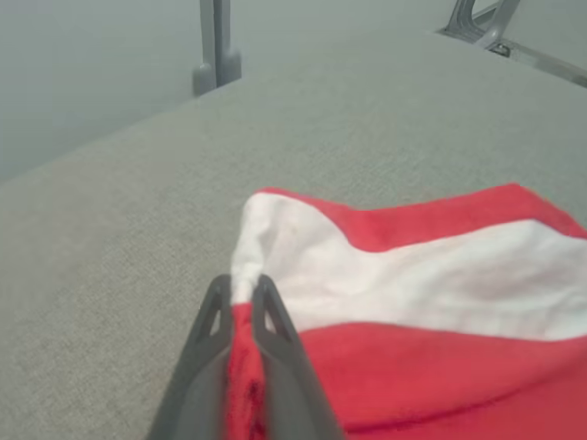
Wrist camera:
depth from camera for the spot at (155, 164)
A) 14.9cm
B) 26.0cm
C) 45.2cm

B

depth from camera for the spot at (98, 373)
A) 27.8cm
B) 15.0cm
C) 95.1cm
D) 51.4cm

B

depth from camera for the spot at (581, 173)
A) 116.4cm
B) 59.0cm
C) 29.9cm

C

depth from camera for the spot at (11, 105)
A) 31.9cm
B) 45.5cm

B

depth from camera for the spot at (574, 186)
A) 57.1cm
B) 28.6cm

B

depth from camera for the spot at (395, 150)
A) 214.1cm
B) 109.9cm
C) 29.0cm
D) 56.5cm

C

